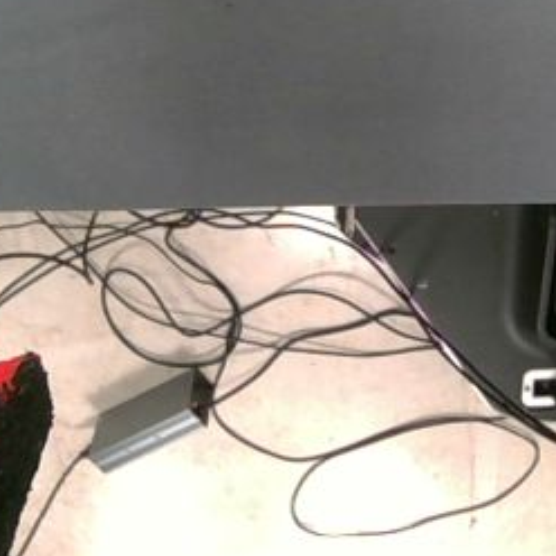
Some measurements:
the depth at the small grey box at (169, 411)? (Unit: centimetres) Approx. 136.3 centimetres.
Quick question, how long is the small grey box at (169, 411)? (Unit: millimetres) Approx. 214 millimetres.
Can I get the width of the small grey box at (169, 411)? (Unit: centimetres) Approx. 8.9 centimetres.
